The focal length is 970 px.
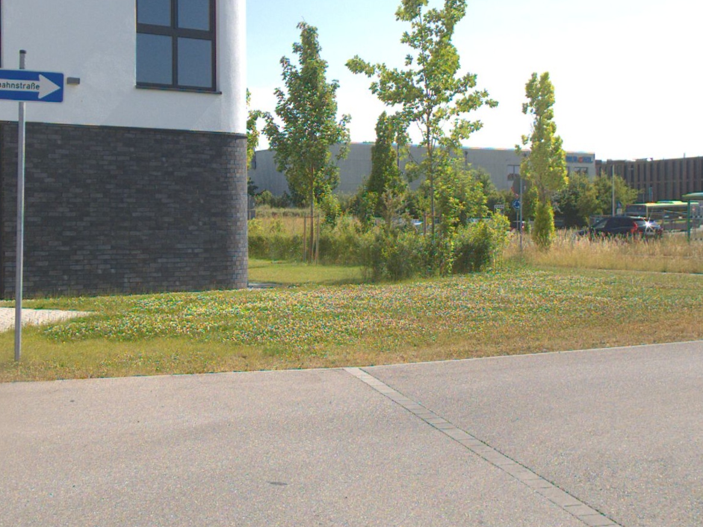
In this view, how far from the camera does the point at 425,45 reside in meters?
22.0

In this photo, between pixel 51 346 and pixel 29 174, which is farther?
pixel 29 174

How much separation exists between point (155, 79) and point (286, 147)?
10012mm

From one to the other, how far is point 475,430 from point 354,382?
190 cm

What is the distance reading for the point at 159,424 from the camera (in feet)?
22.7

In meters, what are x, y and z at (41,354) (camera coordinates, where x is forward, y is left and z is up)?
(10.05, 3.26, -0.91)

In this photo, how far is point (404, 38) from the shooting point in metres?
21.9

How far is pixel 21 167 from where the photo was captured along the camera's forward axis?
16.1 meters

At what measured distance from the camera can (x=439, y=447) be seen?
21.6 ft

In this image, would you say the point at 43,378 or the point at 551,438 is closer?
the point at 551,438

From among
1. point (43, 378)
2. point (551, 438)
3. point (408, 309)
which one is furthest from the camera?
point (408, 309)

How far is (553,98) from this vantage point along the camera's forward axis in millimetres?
32526

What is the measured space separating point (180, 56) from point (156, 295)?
4.56 meters

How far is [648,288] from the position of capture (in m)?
16.3

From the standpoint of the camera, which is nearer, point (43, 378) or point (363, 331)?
point (43, 378)

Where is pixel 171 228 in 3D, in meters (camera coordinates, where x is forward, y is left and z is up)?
(17.72, 3.32, 0.61)

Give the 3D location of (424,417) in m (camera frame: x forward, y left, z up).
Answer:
(7.50, -0.55, -1.11)

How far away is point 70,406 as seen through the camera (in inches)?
296

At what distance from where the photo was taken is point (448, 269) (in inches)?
801

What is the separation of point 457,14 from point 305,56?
727 centimetres

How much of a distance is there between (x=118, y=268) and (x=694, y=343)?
10095 millimetres

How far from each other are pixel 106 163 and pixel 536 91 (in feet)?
62.2

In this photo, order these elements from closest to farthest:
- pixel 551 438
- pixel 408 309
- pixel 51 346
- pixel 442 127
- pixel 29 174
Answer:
pixel 551 438, pixel 51 346, pixel 408 309, pixel 29 174, pixel 442 127
